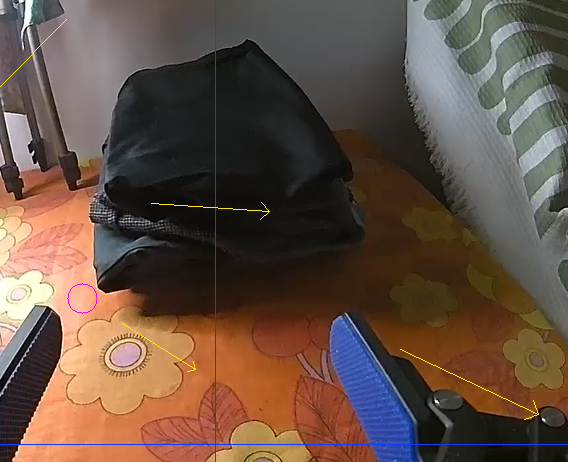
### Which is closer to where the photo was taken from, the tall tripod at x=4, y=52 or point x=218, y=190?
That would be point x=218, y=190.

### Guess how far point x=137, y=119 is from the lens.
Close to 36.2 cm.

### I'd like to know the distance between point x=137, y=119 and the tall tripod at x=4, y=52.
Best guess: 22.0 cm.

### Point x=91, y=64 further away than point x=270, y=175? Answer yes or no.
Yes

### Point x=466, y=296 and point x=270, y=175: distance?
About 21.6 cm.

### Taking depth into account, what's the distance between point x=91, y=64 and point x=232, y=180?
The distance is about 34.4 cm.

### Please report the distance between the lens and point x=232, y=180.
It's roughly 30.8 cm from the lens.

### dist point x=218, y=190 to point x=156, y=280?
About 10.3 cm.

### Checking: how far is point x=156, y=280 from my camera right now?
34.6 cm, roughly.

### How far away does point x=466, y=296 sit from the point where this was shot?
35.8 cm, roughly.

